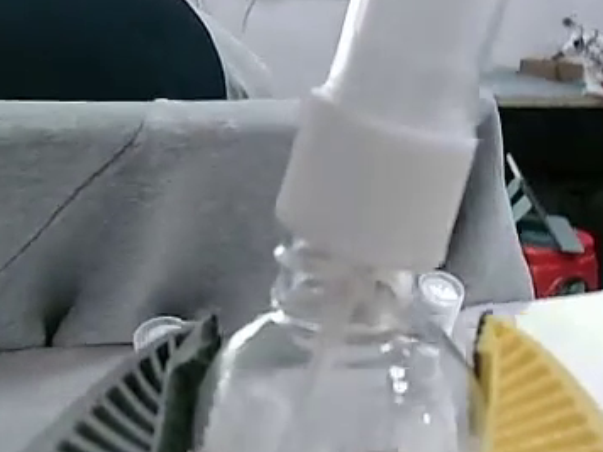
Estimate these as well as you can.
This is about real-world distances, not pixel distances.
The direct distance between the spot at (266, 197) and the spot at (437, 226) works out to thirty centimetres.
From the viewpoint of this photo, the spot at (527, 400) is ten centimetres away.
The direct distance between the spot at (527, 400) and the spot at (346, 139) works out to four centimetres.
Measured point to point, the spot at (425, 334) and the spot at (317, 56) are one hundred ninety-five centimetres apart.
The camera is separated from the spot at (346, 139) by nine centimetres.
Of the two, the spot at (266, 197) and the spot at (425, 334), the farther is the spot at (266, 197).
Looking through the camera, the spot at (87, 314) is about forty-two centimetres away.
